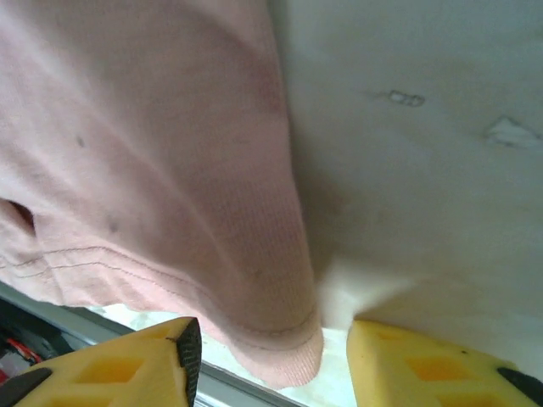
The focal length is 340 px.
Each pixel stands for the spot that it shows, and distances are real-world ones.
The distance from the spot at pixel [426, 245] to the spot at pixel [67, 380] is 7.2 cm.
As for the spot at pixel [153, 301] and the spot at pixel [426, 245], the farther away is the spot at pixel [153, 301].
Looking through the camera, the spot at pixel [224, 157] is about 6.3 cm away.
